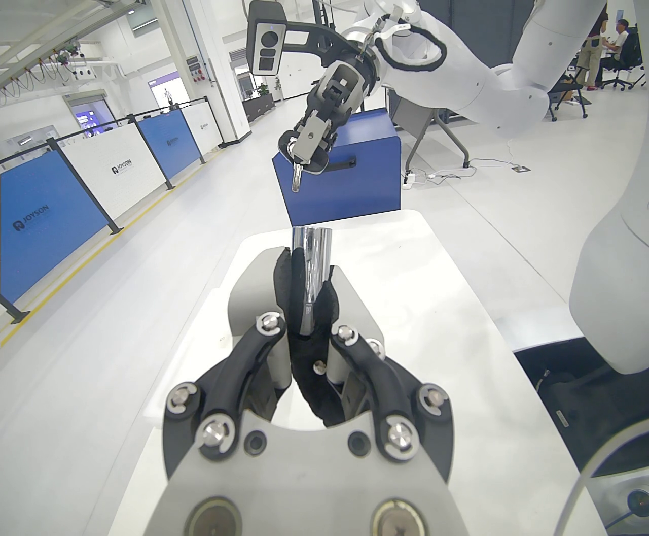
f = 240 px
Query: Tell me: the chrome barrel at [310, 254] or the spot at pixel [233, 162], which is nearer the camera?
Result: The chrome barrel at [310, 254]
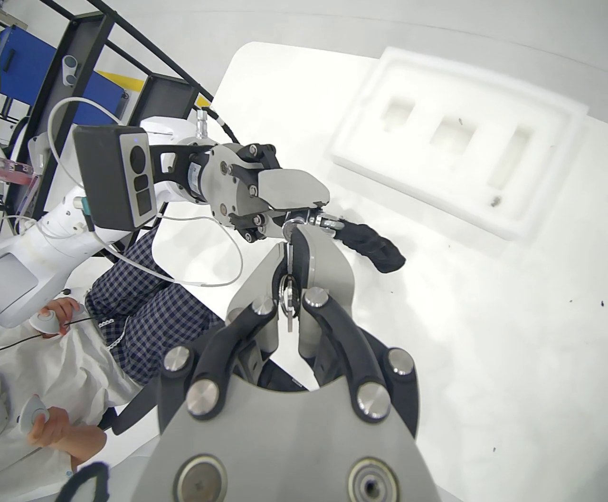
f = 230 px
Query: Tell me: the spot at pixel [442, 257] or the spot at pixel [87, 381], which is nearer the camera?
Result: The spot at pixel [442, 257]
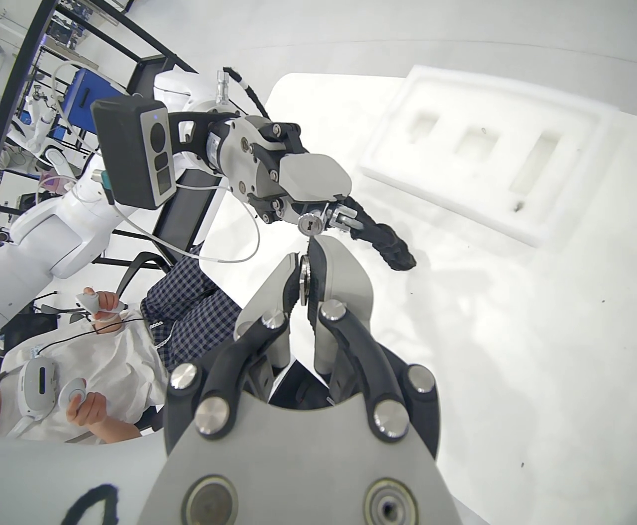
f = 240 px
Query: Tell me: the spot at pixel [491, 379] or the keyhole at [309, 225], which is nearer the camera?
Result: The keyhole at [309, 225]
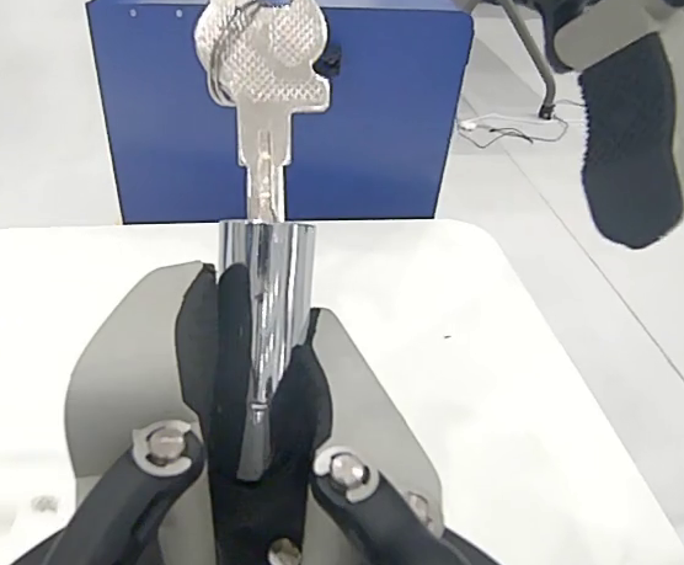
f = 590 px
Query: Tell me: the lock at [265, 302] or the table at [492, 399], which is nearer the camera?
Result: The lock
